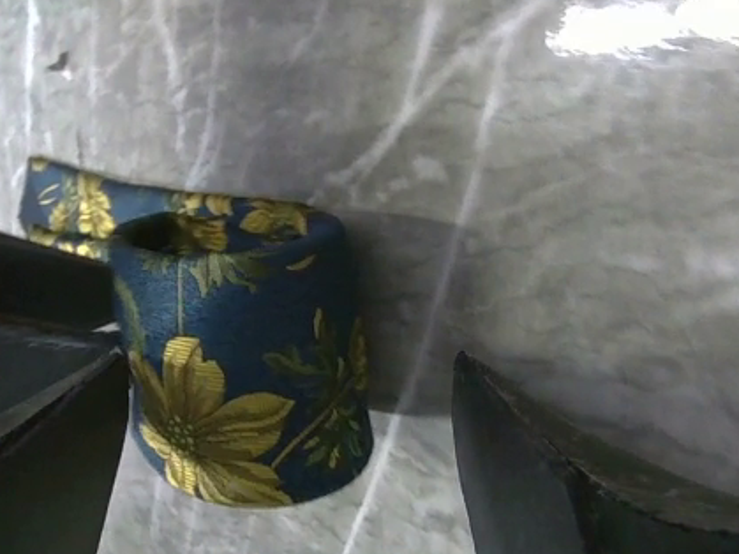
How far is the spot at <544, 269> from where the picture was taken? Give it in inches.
Close to 5.2 inches.

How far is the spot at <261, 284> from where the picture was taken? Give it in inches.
Close to 5.2 inches.

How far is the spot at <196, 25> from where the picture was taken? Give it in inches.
Close to 8.0 inches.

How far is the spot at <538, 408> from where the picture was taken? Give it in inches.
Close to 4.6 inches.

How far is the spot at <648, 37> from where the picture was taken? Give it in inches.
Close to 4.3 inches.

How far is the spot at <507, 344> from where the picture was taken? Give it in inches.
Close to 5.6 inches.

